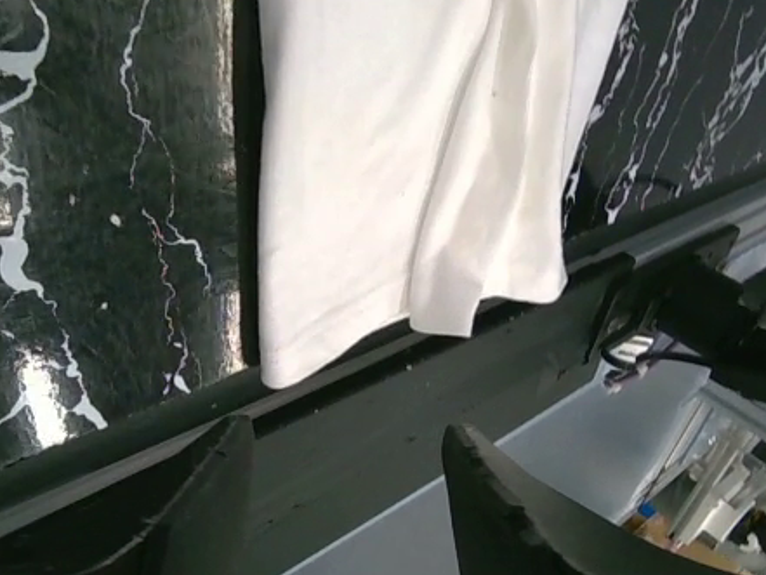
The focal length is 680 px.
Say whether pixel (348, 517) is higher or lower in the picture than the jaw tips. Lower.
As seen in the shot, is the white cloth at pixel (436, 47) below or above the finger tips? Above.
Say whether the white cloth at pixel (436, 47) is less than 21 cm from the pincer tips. Yes.
